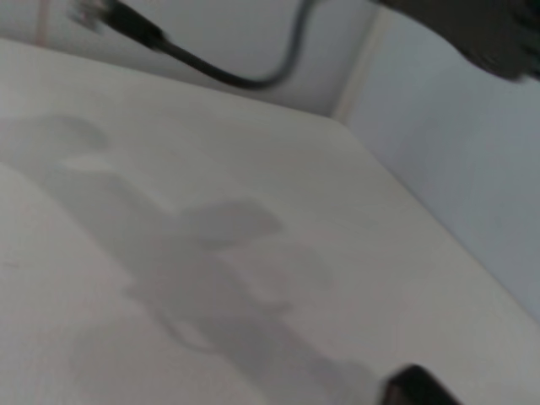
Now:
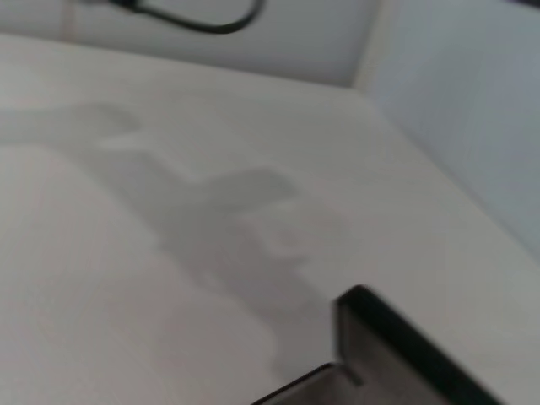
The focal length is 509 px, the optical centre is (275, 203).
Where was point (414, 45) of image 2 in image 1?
[402, 82]
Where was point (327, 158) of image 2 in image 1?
[314, 192]
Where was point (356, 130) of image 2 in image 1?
[339, 163]
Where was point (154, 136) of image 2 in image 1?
[135, 158]
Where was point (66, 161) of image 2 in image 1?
[38, 183]
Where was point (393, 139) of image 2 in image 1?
[375, 175]
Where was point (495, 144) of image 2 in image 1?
[484, 190]
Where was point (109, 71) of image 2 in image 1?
[83, 81]
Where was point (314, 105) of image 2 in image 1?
[296, 134]
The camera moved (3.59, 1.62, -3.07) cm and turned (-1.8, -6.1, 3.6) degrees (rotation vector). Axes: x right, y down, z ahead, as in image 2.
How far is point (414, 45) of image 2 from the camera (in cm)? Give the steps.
In image 1: (402, 82)
Lens distortion: small
Corrected for the turn = (402, 82) rotated by (1.8, 6.1, -3.6) degrees = (454, 51)
Shift in x = 454 - 414 = 40 px
Pixels from centre = 454 - 275 = 179 px
Depth = (focal length * move right - pixels from centre * move ahead) / shift = (509 * 3.59 - 179 * (-3.07)) / 40 = (1827.31 - (-549.53)) / 40 = 2376.84 / 40 = 59.4 cm
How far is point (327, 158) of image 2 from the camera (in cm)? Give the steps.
In image 1: (314, 192)
Lens distortion: small
Corrected for the turn = (314, 192) rotated by (1.8, 6.1, -3.6) degrees = (368, 172)
Shift in x = 368 - 327 = 41 px
Pixels from centre = 368 - 275 = 93 px
Depth = (focal length * move right - pixels from centre * move ahead) / shift = (509 * 3.59 - 93 * (-3.07)) / 41 = (1827.31 - (-285.51)) / 41 = 2112.82 / 41 = 51.5 cm
